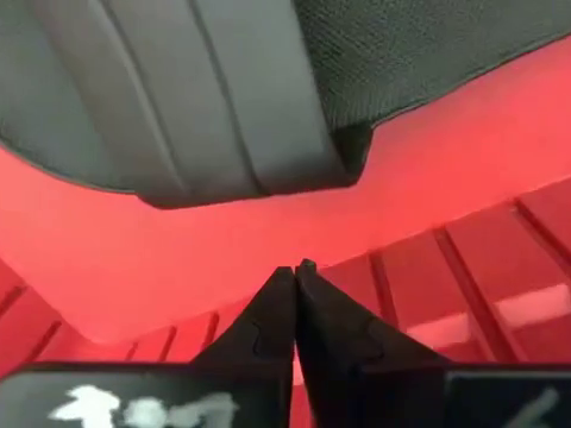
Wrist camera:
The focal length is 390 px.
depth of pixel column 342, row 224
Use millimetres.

Pixel column 342, row 224 sits about 185 millimetres away.

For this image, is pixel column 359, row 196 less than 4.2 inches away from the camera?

no

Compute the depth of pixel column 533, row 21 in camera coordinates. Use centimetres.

13.3 centimetres or so.

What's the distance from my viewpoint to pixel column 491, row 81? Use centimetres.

Somewhere near 15.1 centimetres.

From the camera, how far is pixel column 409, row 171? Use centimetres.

Looks like 17.0 centimetres.

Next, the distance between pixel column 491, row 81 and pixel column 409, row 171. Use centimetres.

Best guess: 4.5 centimetres.

